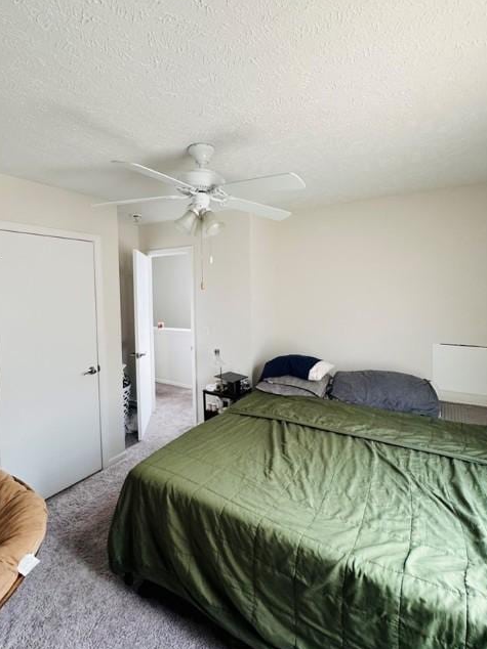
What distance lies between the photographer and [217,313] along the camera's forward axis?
3.64 metres

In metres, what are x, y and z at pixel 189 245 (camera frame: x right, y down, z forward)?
(-0.64, -0.94, 3.86)

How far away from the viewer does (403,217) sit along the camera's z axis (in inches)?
117

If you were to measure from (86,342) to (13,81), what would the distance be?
2042 mm

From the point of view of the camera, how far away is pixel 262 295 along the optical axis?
11.6ft

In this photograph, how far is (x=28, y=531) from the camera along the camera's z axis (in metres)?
1.31

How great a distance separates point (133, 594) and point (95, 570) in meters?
0.31

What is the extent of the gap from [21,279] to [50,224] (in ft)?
1.65

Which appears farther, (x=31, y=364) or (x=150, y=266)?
(x=150, y=266)

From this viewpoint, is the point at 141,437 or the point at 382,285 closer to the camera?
the point at 382,285

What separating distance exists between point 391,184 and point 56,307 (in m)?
2.85

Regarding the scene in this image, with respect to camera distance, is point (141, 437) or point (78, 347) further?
point (141, 437)

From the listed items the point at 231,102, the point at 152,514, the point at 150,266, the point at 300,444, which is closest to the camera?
the point at 231,102

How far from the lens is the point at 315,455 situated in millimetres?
2046

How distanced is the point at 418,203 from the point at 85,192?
286 cm

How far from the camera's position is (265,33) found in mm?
1009

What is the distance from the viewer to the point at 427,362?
2986 mm

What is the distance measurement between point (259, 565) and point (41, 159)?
8.09ft

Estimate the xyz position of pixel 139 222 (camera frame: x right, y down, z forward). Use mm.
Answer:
(-1262, -1256, 3989)

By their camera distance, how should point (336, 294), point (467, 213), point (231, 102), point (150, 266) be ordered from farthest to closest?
1. point (150, 266)
2. point (336, 294)
3. point (467, 213)
4. point (231, 102)

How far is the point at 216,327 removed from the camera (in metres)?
3.66

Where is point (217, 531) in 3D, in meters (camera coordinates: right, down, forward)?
(-0.11, 0.91, 1.56)

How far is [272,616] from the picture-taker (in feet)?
4.68
